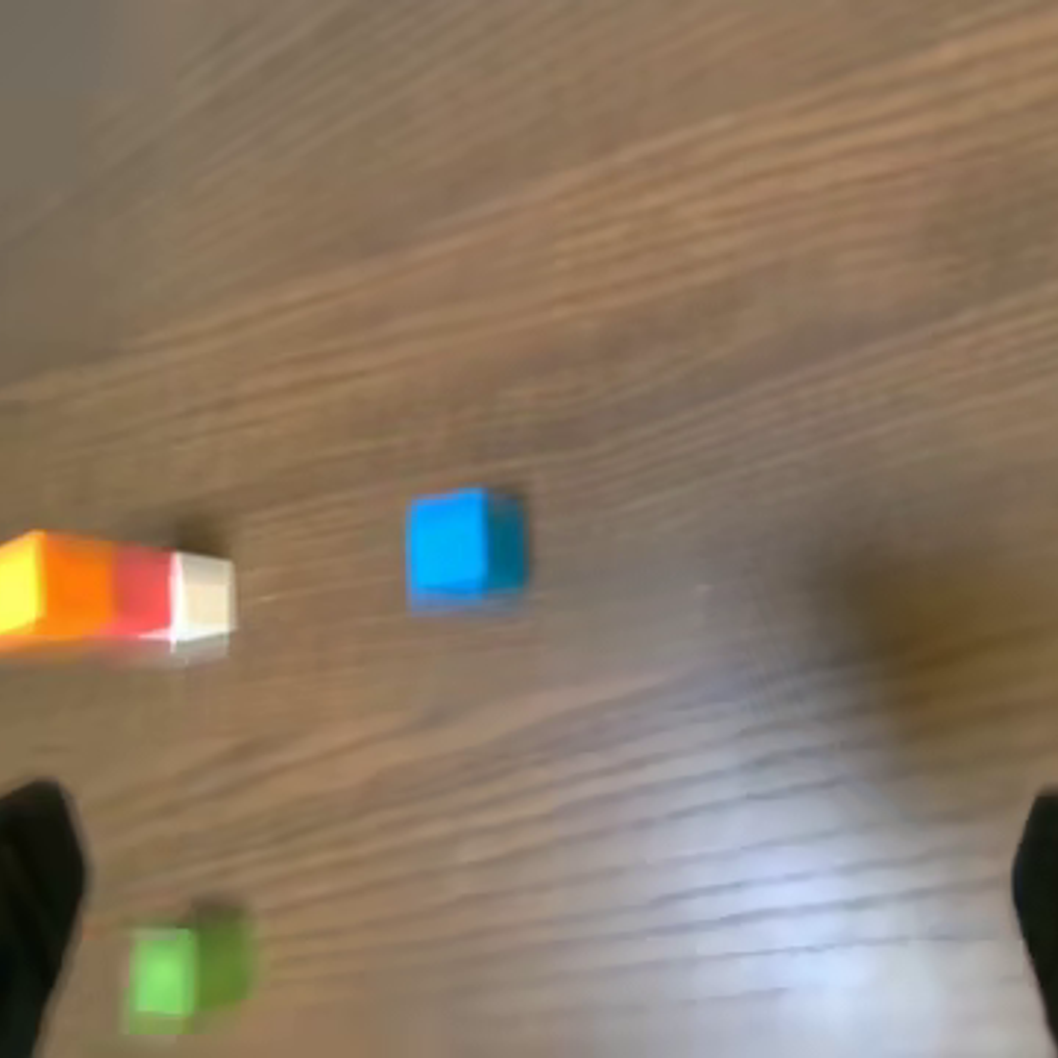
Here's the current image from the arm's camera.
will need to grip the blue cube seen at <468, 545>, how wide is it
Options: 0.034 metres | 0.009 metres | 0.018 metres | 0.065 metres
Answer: 0.034 metres
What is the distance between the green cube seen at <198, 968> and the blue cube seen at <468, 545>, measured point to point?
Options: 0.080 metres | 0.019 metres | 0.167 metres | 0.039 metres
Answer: 0.167 metres
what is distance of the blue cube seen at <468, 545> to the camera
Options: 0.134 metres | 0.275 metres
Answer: 0.275 metres
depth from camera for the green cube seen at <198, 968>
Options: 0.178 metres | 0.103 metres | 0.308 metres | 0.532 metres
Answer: 0.308 metres
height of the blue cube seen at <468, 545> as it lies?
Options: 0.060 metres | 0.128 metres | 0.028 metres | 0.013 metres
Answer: 0.028 metres
